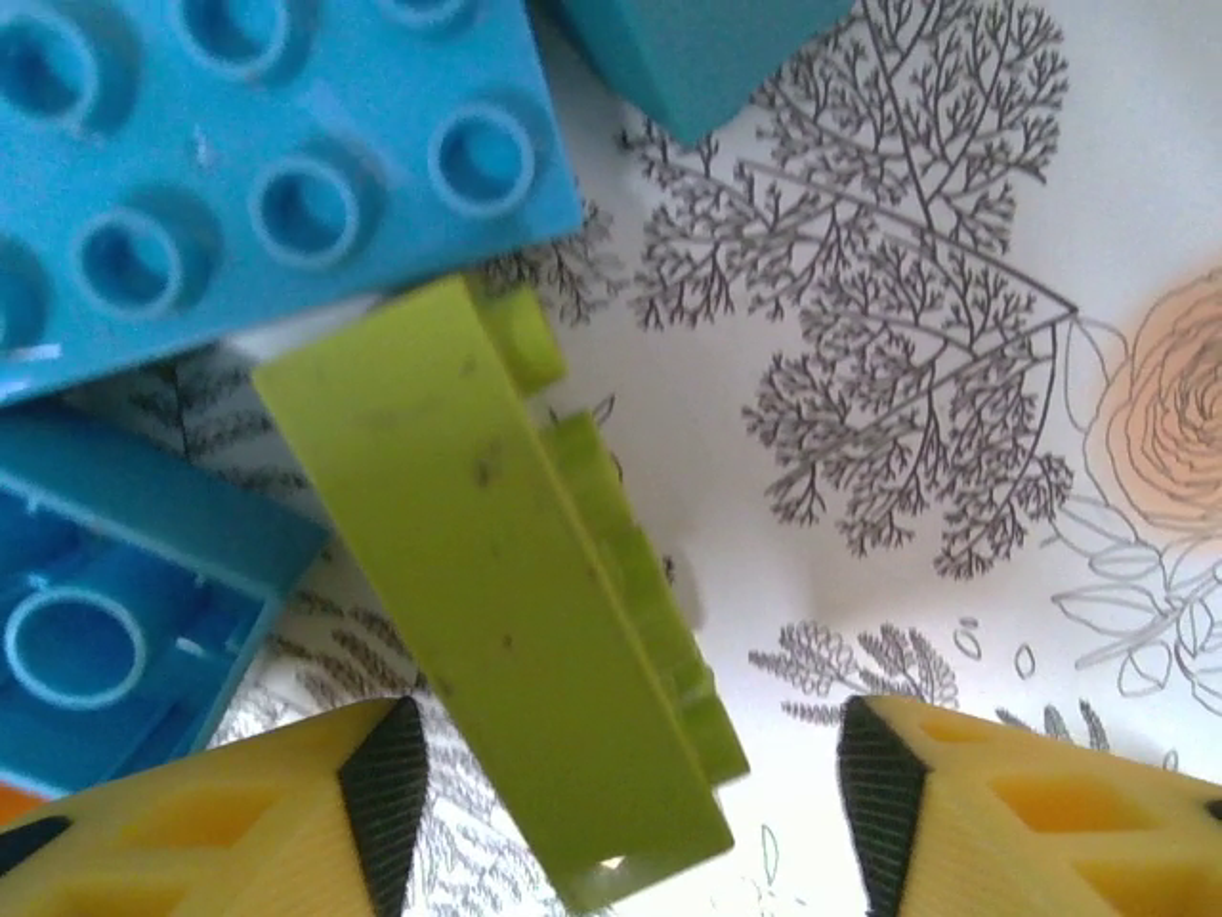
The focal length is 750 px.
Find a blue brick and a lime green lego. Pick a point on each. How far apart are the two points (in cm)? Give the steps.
Blue brick: pixel (222, 167), depth ≈ 6.6 cm
Lime green lego: pixel (503, 549), depth ≈ 6.9 cm
Offset across the image ≈ 4.2 cm
Depth offset = 6.9 − 6.6 = 0.3 cm
Total distance = √(offset across the image² + depth offset²) = √(4.2² + 0.3²) = 4.2 cm
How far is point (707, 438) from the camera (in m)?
0.098
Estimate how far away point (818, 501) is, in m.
0.102
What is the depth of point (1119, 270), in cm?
9.8
